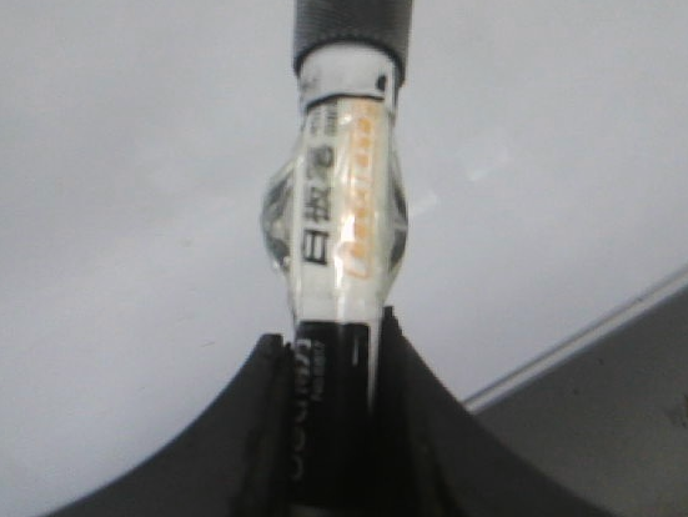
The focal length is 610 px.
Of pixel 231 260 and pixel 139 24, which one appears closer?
pixel 139 24

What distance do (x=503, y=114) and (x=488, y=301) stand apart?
12.8cm

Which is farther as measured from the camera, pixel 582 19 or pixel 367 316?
pixel 582 19

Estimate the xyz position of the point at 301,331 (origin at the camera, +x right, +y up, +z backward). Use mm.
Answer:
(-8, -13, -109)

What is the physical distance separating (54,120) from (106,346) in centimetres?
13.0

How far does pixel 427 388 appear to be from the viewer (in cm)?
9.8

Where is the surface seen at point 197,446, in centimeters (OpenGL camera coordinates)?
(-1.9, -2.4, -8.1)

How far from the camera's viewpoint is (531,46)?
325 millimetres

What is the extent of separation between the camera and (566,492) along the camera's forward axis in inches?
2.87

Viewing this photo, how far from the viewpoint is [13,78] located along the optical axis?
0.26 m

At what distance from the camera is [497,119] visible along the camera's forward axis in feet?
1.12

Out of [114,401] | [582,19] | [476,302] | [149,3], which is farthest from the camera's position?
[476,302]

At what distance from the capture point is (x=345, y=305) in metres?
0.11

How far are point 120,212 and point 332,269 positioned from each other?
0.23 meters

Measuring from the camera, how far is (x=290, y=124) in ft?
1.01

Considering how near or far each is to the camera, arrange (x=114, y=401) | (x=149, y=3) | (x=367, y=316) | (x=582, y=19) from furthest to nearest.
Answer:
(x=114, y=401) > (x=582, y=19) > (x=149, y=3) > (x=367, y=316)

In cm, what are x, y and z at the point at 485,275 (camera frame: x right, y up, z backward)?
(9.1, -1.1, -39.5)

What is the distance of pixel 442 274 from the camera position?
1.264ft

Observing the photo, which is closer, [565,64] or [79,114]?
[79,114]

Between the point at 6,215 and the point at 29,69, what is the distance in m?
0.07

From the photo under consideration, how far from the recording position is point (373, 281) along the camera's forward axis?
10.8cm

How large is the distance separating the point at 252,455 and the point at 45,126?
0.25m

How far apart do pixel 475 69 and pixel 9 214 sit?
243mm
